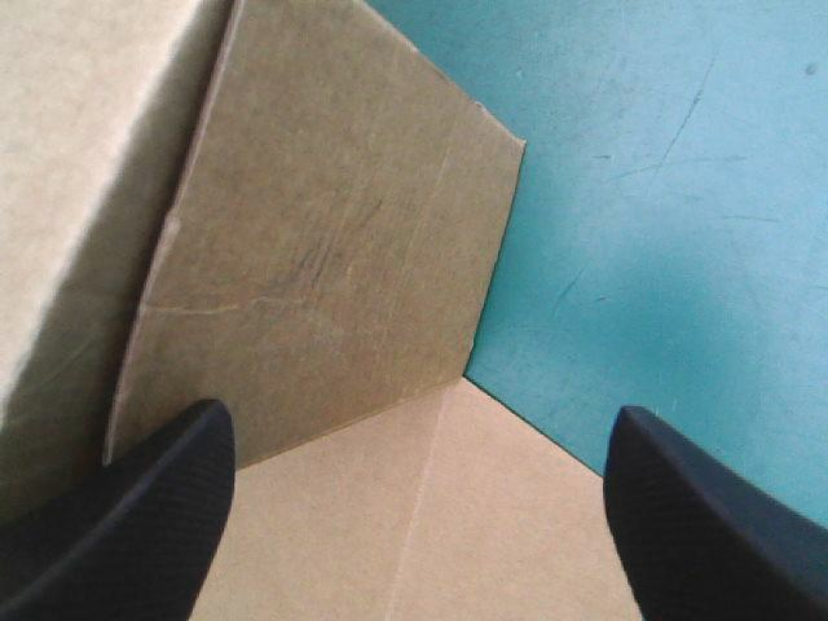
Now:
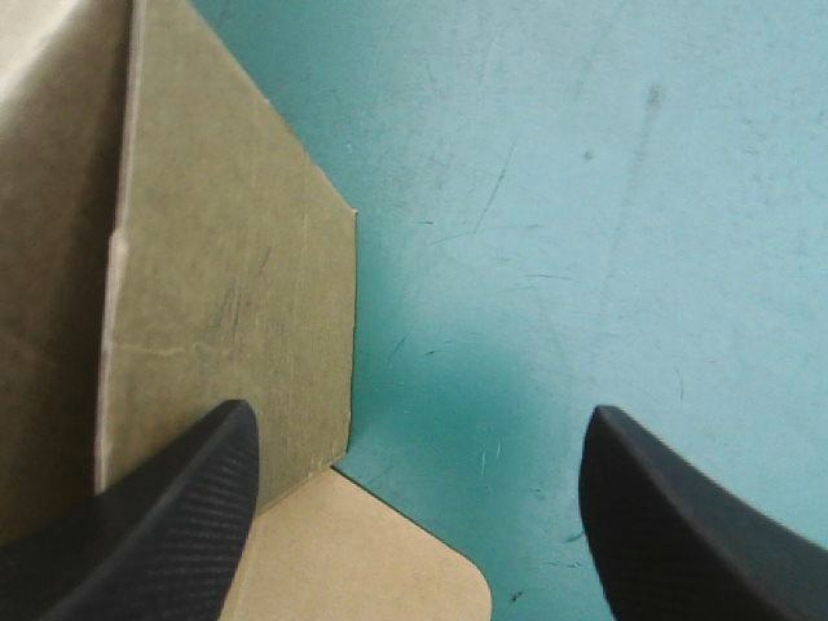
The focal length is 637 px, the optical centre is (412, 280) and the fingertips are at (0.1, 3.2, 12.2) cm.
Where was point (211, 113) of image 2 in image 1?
[323, 80]
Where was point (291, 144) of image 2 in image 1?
[441, 88]
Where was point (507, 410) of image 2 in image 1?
[686, 363]
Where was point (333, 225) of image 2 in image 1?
[485, 164]
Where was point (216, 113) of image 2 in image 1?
[331, 79]
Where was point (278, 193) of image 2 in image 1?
[408, 144]
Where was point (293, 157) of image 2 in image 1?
[439, 102]
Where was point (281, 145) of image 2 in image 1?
[424, 93]
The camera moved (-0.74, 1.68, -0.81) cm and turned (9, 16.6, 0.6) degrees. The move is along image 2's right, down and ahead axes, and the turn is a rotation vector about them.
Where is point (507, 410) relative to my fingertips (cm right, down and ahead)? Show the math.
In image 1: (686, 363)
Lens distortion: small
With the camera's turn undone = (686, 363) rotated by (-9, -16.6, -0.6) degrees = (493, 456)
Shift in y = 456 - 410 = 46 px
Pixels from centre = 456 - 280 = 176 px
Depth = (focal length * move down - pixels from centre * move ahead) / shift = (637 * 1.68 - 176 * (-0.81)) / 46 = (1070.16 - (-142.56)) / 46 = 1212.72 / 46 = 26.4 cm
Right of the camera = (x - centre x) * depth / focal length = (507 - 412) * 26.4 / 637 = 3.9 cm
Down from the camera = (y - centre y) * depth / focal length = (410 - 280) * 26.4 / 637 = 5.4 cm
Offset = (right, down, depth) - fingertips = (3.9, 5.4, 26.4) - (0.1, 3.2, 12.2) = (3.8, 2.2, 14.2) cm
Is that point where the fingertips would close? no
